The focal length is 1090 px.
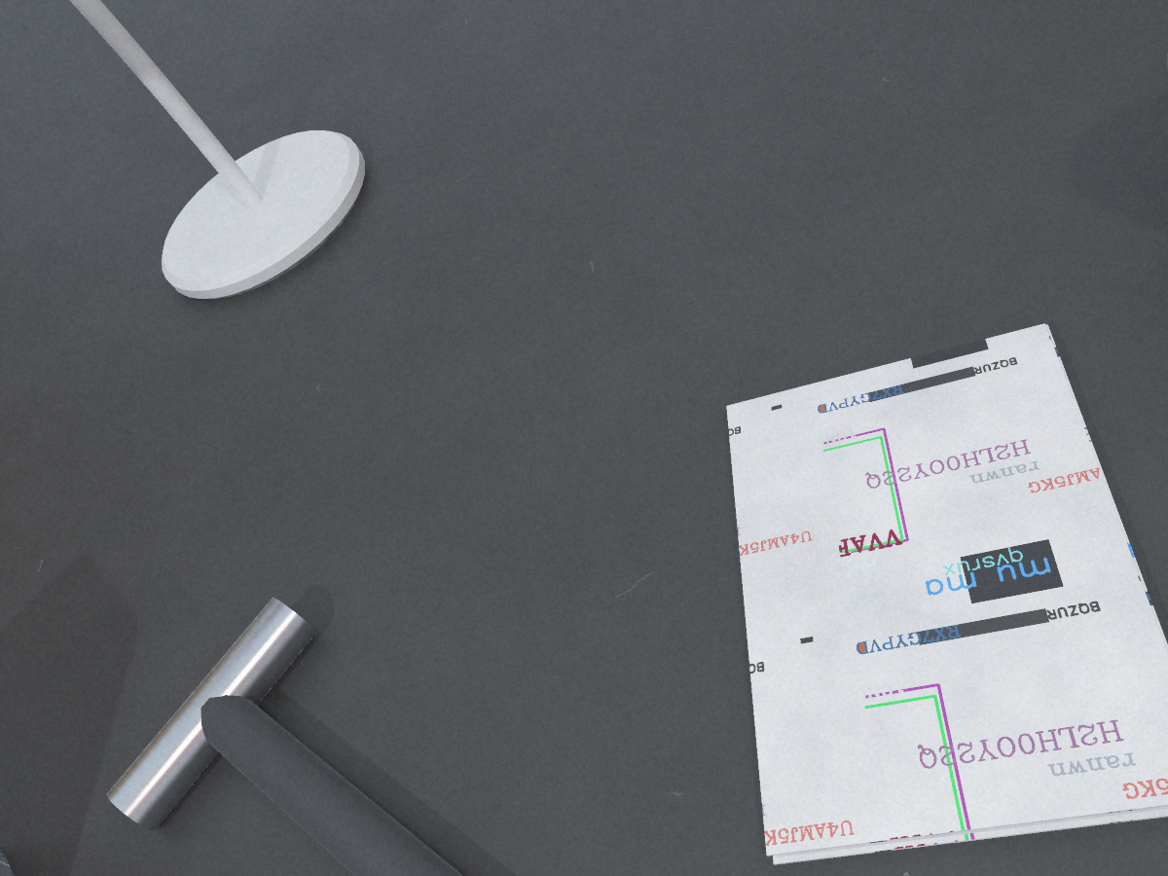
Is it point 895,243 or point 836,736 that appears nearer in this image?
point 836,736

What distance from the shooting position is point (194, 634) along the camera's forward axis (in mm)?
560

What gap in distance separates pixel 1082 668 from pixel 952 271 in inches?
8.37

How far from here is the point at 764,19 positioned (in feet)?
2.32

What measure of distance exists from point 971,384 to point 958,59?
9.68 inches

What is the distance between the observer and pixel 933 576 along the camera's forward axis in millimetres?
404

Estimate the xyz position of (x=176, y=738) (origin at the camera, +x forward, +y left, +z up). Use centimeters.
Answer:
(48.4, 18.1, -13.4)

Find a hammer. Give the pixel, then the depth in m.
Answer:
(268, 758), 0.456 m

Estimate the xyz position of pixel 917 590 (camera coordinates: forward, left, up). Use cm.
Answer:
(40.3, -12.4, -5.6)

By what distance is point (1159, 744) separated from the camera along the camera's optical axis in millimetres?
338

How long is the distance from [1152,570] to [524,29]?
629 millimetres

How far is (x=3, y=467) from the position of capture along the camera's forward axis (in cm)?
73.9

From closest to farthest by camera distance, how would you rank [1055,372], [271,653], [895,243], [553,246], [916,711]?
[916,711], [1055,372], [271,653], [895,243], [553,246]

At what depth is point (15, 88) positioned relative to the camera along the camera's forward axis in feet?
4.13

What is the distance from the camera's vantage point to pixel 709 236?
594 mm

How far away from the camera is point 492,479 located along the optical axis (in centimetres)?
54.3

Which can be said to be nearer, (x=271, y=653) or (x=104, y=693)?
(x=271, y=653)

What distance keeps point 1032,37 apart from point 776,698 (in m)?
0.41
